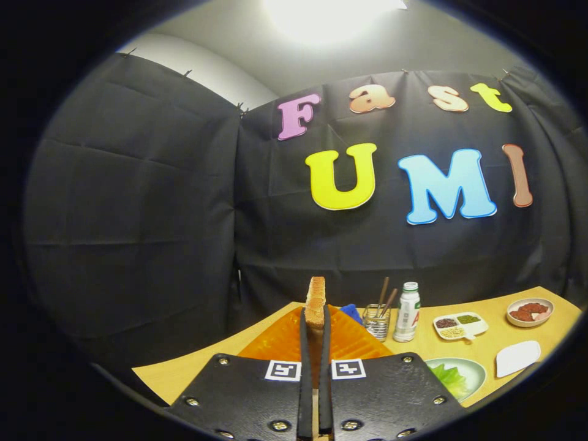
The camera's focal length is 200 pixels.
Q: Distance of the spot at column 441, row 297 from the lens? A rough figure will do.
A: About 21 inches
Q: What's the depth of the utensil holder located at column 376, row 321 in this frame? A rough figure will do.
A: About 18 inches
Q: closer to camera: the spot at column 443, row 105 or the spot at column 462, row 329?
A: The spot at column 462, row 329
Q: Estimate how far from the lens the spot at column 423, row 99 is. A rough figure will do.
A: About 23 inches
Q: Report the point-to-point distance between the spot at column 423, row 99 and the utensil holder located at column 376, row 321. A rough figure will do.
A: About 41 inches
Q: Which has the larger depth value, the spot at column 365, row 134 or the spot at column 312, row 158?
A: The spot at column 312, row 158
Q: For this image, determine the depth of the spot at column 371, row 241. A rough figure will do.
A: About 28 inches
